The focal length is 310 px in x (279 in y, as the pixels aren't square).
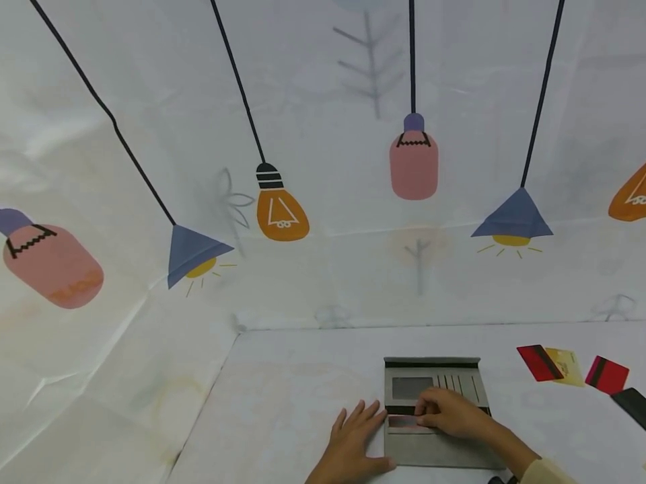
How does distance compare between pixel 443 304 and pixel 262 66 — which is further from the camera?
pixel 443 304

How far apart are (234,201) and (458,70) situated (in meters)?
0.435

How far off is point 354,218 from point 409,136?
0.598ft

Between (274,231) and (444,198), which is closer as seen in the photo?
(444,198)

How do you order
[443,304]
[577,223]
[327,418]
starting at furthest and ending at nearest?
[443,304] → [327,418] → [577,223]

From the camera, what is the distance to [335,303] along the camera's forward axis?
0.716 metres

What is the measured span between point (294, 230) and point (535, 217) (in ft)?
1.438

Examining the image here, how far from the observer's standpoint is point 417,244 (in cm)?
57.8

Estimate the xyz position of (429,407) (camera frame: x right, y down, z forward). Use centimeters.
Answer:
(19.3, 33.3, 53.6)

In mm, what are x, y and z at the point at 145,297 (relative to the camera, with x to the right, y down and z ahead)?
(-289, 101, 544)

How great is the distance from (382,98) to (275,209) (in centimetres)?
27.8

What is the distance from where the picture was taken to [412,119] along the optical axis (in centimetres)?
44.4

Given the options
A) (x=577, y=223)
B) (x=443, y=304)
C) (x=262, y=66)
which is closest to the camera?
(x=262, y=66)

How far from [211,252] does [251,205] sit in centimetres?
14.3

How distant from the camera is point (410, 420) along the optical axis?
0.532m

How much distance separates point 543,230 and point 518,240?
45 millimetres

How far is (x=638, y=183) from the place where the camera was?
0.439m

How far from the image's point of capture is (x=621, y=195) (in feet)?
1.482

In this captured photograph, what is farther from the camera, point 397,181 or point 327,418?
point 327,418

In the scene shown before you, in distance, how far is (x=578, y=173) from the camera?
444 millimetres

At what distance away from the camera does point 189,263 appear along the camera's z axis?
61.6 cm

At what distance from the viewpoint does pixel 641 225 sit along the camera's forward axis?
48.0 cm

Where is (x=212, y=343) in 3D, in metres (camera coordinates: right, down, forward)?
(-0.243, 0.251, 0.720)
